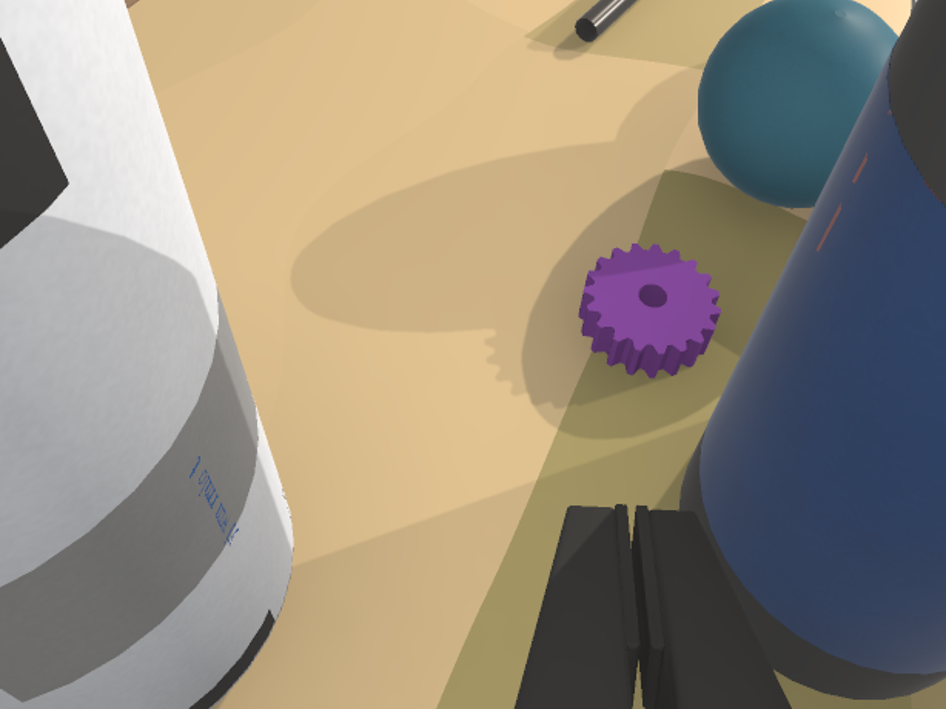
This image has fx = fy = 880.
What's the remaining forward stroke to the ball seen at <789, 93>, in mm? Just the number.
82
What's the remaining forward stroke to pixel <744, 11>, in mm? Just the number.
167
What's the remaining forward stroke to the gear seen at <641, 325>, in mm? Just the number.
62
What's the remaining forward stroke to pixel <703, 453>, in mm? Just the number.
32
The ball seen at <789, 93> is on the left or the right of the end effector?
right
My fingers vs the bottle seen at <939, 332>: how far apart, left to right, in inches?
right by 1.0
